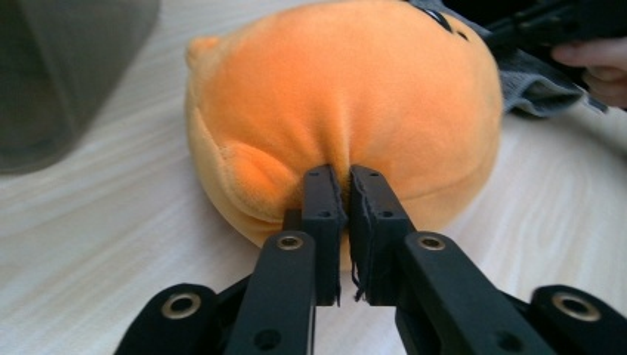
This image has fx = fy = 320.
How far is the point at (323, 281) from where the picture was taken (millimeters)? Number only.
79

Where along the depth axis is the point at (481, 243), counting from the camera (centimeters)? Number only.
19.3

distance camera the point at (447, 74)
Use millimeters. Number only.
138

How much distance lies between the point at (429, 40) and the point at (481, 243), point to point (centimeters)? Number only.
12.4

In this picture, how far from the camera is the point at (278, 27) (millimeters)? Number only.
116

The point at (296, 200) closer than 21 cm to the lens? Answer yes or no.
yes

